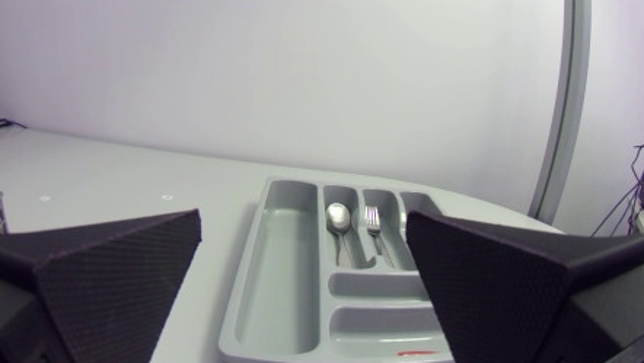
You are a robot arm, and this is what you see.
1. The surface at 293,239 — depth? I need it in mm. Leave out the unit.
480
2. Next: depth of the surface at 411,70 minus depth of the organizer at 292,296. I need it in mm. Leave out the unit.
391
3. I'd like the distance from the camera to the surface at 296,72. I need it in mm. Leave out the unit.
745
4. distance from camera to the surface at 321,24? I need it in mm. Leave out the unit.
706
